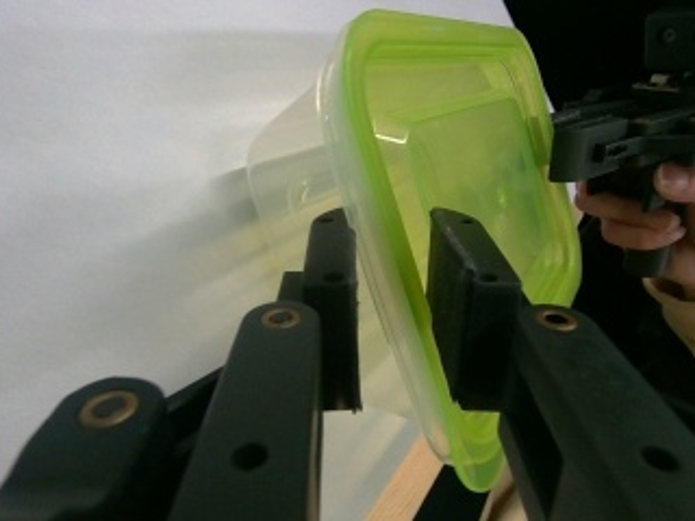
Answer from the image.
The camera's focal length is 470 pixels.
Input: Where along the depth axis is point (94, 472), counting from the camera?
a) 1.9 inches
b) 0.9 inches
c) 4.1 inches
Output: a
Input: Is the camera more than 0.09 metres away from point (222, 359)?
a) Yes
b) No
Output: a
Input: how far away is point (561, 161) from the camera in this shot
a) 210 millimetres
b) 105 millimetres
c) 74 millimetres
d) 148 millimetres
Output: a
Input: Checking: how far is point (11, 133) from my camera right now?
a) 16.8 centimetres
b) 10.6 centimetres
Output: b
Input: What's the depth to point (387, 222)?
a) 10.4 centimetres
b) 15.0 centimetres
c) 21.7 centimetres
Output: a
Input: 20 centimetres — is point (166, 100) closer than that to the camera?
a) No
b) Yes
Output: b
